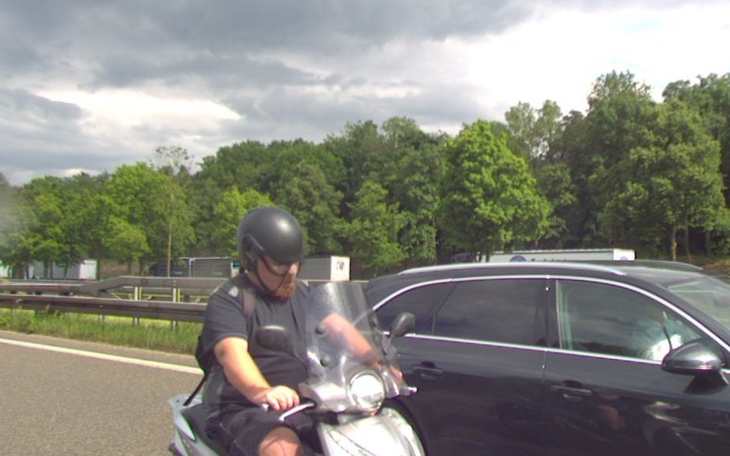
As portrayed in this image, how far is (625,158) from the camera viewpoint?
60.6m

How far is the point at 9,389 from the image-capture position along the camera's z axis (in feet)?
31.1

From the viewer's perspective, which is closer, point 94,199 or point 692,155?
point 692,155

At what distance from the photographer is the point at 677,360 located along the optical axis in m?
4.72

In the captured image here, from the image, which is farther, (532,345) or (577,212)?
(577,212)

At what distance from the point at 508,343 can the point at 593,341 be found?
34.8 inches

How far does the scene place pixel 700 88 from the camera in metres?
69.8

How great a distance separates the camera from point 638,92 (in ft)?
255

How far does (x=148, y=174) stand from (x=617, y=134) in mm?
46110

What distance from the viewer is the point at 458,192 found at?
149 feet

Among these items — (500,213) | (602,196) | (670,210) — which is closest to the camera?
(500,213)

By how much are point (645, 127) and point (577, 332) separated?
189ft

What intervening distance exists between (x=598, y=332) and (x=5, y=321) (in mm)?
15889

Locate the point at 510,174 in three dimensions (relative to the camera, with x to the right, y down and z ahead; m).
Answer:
(8.40, -2.95, 44.19)

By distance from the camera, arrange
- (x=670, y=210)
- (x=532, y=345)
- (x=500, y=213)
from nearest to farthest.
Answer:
(x=532, y=345) < (x=500, y=213) < (x=670, y=210)

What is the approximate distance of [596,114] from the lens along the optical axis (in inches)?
2850

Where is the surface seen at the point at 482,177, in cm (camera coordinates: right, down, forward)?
(679, -279, 4439)

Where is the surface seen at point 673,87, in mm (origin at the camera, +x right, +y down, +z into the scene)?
(28361, -12475, 70053)

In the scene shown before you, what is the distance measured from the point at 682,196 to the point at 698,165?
2.56 metres

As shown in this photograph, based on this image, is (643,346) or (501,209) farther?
(501,209)

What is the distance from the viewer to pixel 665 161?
181 ft

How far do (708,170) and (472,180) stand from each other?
21392 millimetres

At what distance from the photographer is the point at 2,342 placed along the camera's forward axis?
49.9 ft
